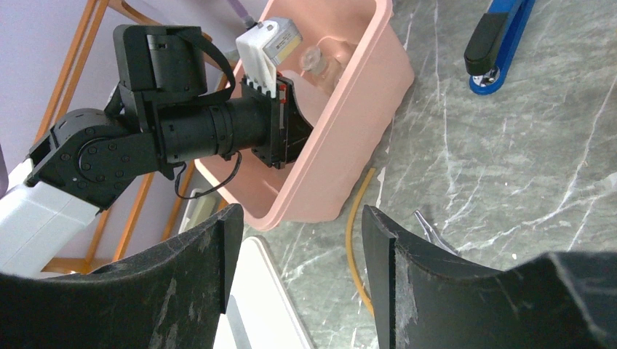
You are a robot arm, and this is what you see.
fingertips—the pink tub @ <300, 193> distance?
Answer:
8.2 inches
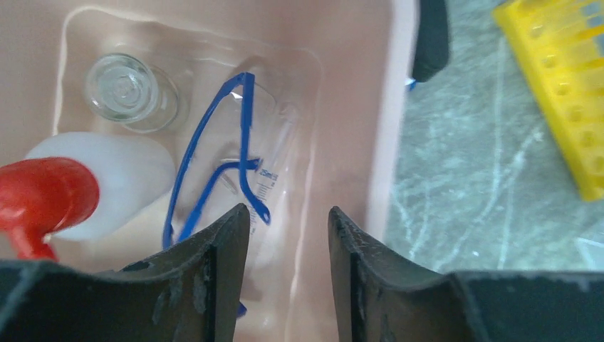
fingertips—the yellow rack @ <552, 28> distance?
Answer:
13.1 inches
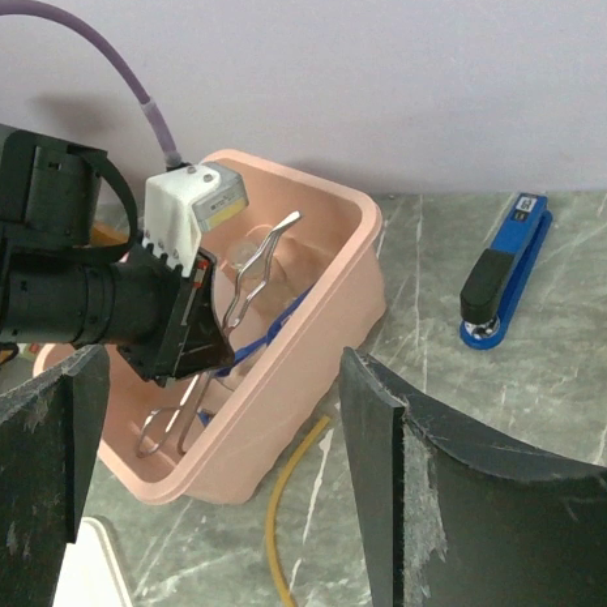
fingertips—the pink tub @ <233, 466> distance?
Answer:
13.0 inches
